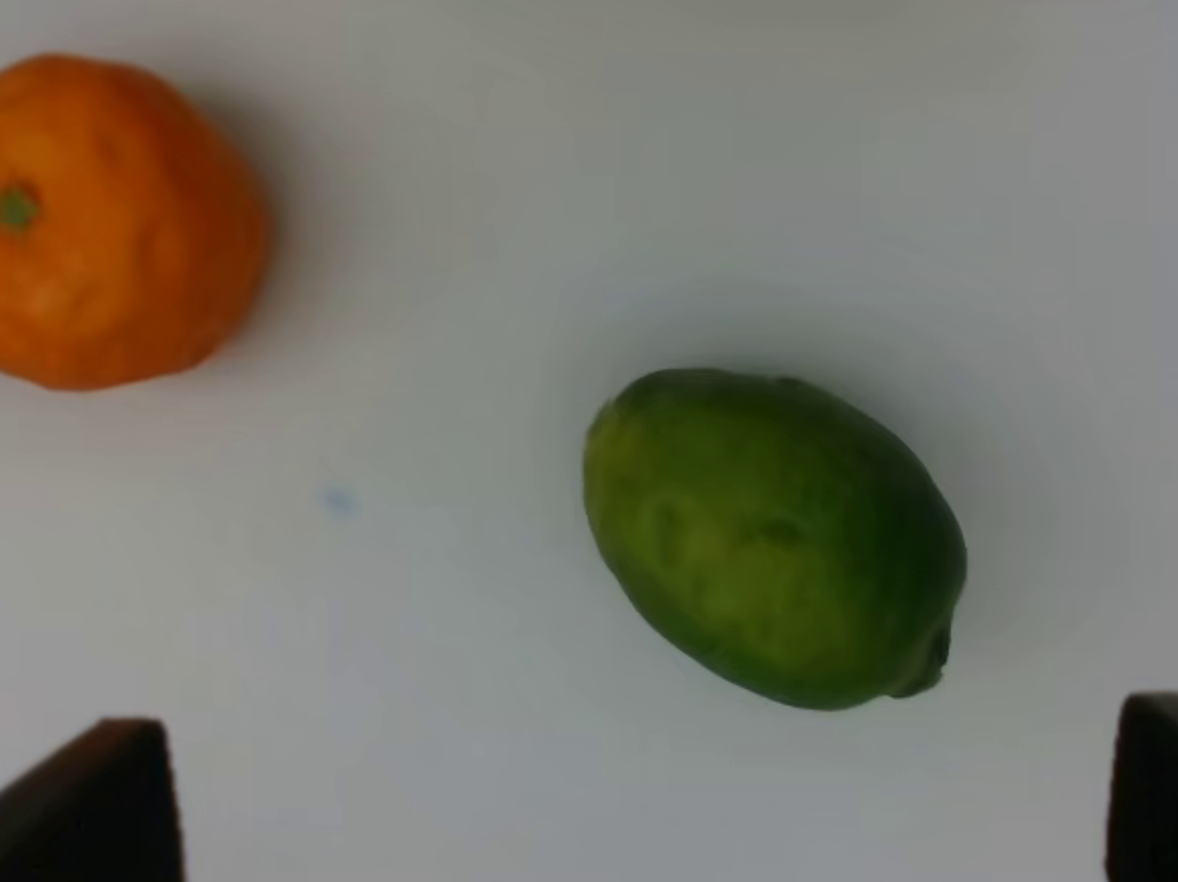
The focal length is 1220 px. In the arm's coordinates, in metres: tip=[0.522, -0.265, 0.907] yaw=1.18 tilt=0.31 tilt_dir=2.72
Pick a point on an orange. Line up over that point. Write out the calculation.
Orange: pixel (106, 215)
Where the gripper would land: (615, 558)
Offset right in the image ≈ -0.099 m
Offset up in the image ≈ 0.070 m
Image right, in the arm's axes = (cos(yaw), sin(yaw)) = (cos(1.18), sin(1.18)) = (0.381, 0.925)
Image up, in the arm's axes = (-sin(yaw), cos(yaw)) = (-0.925, 0.381)
Move = offset right * image right + offset up * image up = -0.099 * (0.381, 0.925) + 0.070 * (-0.925, 0.381) = (-0.102, -0.065) m
Goal = tip + move = (0.522, -0.265) + (-0.102, -0.065) = (0.420, -0.330) m
Length of the move = sqrt((-0.102)^2 + (-0.065)^2) = 0.121 m
Lined up before moving (within 0.02 m)? 0.121 >= 0.02, so no
